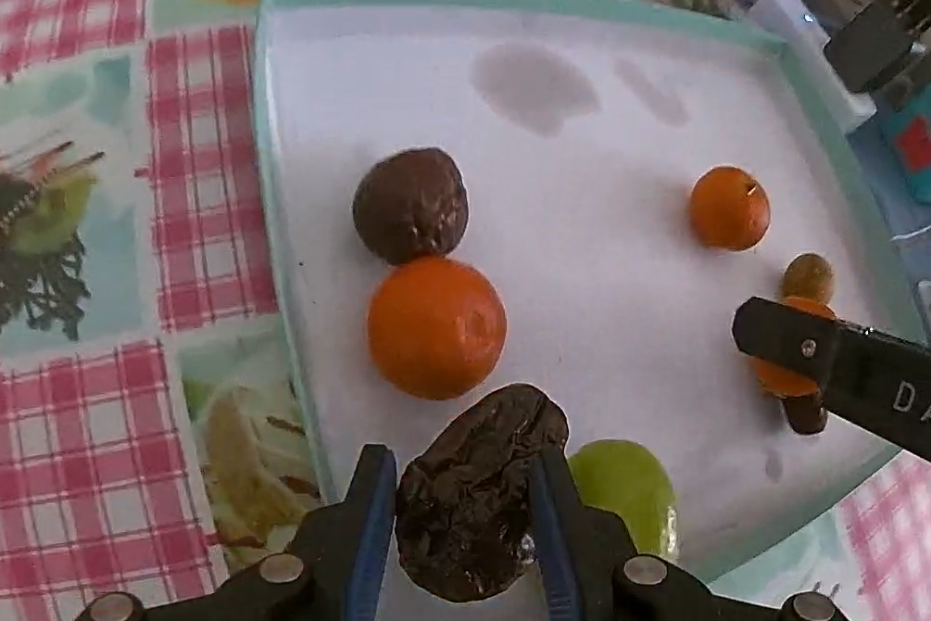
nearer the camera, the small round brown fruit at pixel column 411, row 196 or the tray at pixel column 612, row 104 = The small round brown fruit.
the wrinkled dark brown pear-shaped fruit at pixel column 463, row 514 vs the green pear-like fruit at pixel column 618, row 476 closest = The wrinkled dark brown pear-shaped fruit.
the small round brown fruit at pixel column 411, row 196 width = 34 millimeters.
